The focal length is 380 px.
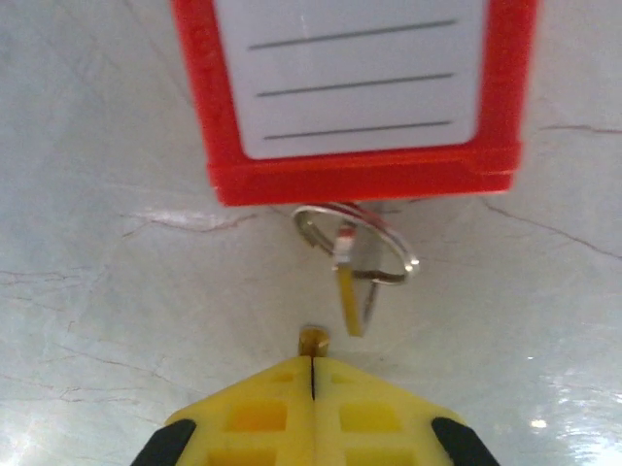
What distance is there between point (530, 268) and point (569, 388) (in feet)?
0.125

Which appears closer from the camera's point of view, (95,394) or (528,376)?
(528,376)

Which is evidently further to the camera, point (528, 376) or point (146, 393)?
point (146, 393)

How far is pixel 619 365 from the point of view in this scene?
0.276 feet

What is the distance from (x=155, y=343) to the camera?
0.100m

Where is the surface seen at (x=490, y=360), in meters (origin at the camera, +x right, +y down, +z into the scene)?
(0.043, 0.029, 0.088)

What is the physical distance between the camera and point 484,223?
7.1cm

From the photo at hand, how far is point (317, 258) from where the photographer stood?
80 mm

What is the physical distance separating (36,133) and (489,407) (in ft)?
0.392

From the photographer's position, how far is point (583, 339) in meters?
0.082

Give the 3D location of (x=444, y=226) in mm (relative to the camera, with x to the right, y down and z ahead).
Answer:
(26, -1, 72)

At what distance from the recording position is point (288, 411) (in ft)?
0.222

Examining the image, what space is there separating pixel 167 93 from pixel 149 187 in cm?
2.0

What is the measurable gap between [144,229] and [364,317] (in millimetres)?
50

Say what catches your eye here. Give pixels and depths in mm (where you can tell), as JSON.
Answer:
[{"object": "key ring", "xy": [355, 244]}, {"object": "red padlock", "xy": [355, 87], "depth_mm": 42}]

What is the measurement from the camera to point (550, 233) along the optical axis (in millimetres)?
70

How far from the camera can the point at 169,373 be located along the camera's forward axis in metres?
0.105
